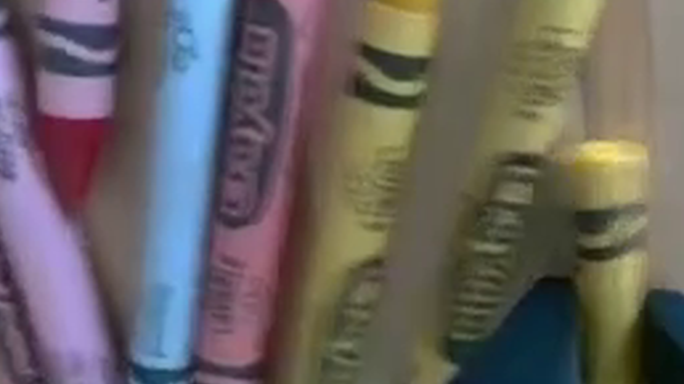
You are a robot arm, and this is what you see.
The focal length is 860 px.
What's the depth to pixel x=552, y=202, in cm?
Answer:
Roughly 9.0 cm from the viewpoint.
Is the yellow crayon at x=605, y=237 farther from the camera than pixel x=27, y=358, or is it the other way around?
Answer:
Pixel x=27, y=358 sits farther back.
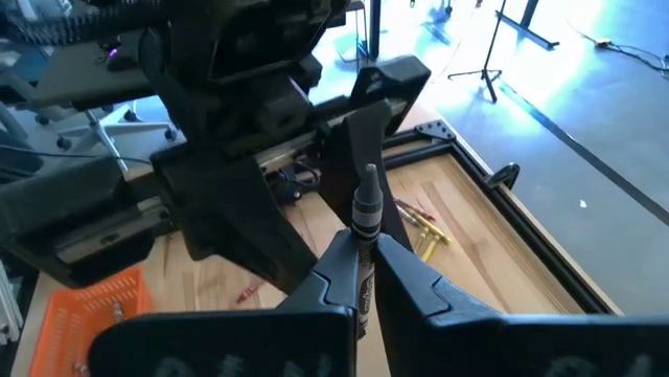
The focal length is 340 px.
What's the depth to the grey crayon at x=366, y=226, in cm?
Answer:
Roughly 9.4 cm from the viewpoint.
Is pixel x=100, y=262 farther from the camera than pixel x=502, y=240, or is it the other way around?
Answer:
Pixel x=502, y=240 sits farther back.
